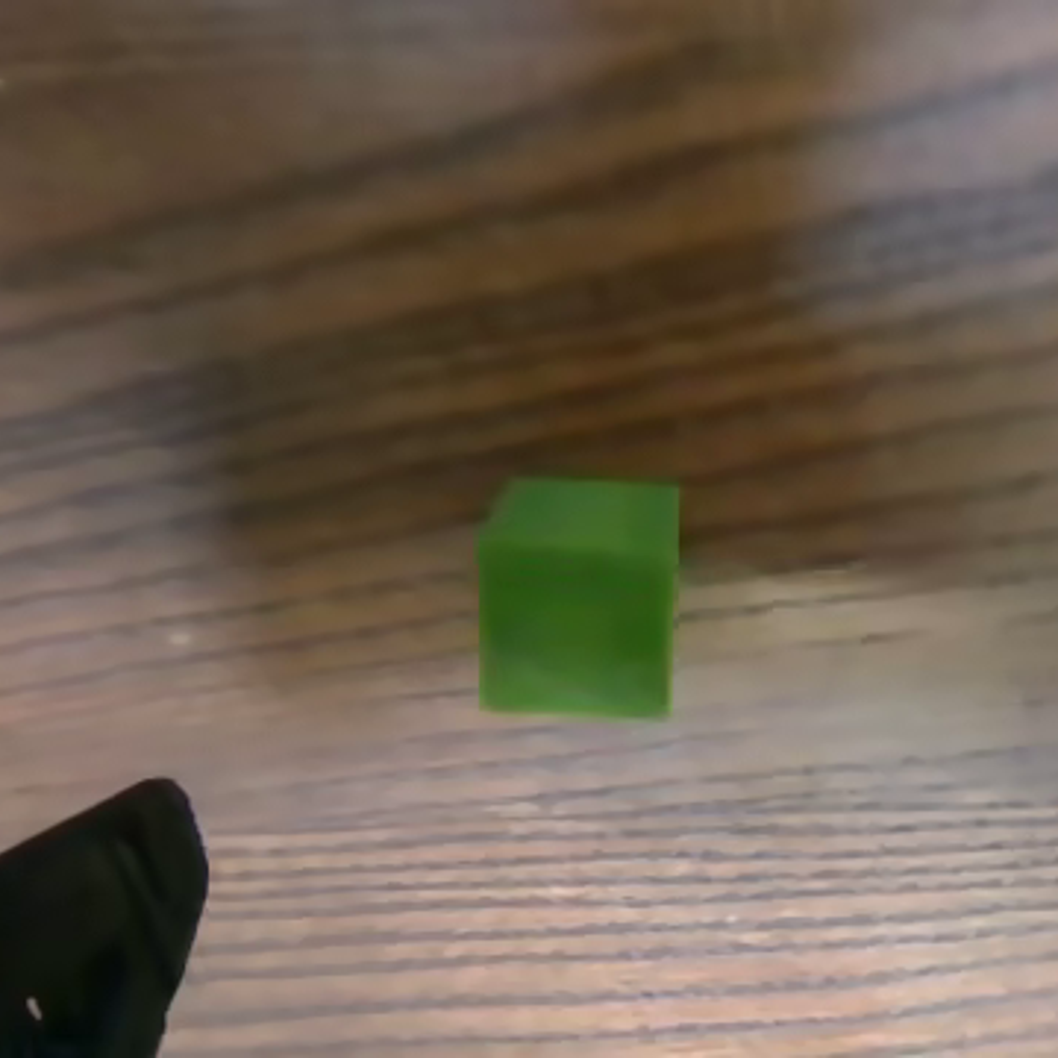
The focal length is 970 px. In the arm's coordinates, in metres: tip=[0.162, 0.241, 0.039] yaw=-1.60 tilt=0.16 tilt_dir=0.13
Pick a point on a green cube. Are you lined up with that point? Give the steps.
Green cube: pixel (583, 598)
Going straight down, the gripper lands at: (687, 690)
Gap right in the image ≈ -0.014 m
Gap up in the image ≈ 0.013 m
Image right, in the arm's axes = (cos(yaw), sin(yaw)) = (cos(-1.60), sin(-1.60)) = (-0.029, -1.000)
Image up, in the arm's axes = (-sin(yaw), cos(yaw)) = (1.000, -0.029)
Move = gap right * image right + gap up * image up = -0.014 * (-0.029, -1.000) + 0.013 * (1.000, -0.029) = (0.013, 0.014) m
Goal = tip + move = (0.162, 0.241) + (0.013, 0.014) = (0.175, 0.255) m
Length of the move = sqrt(0.013^2 + 0.014^2) = 0.019 m
Lined up (within 0.02 m)? 0.019 < 0.02, so yes
